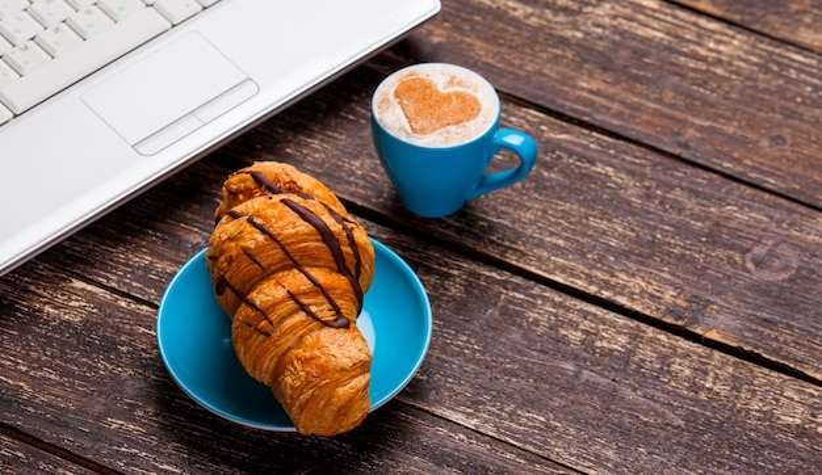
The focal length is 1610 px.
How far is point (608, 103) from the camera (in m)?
1.033
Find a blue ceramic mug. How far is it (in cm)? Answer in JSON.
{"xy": [443, 138], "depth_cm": 92.3}
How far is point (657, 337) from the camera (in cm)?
92.8
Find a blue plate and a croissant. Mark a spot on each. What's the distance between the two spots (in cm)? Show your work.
Blue plate: pixel (254, 399), depth: about 87.1 cm
Croissant: pixel (296, 293), depth: about 82.9 cm
Gap across the image: about 6.4 cm
Depth gap = 87.1 - 82.9 = 4.2 cm
Distance = sqrt(gap across the image^2 + depth gap^2) = sqrt(6.4^2 + 4.2^2) = 7.7 cm
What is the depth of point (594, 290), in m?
0.946
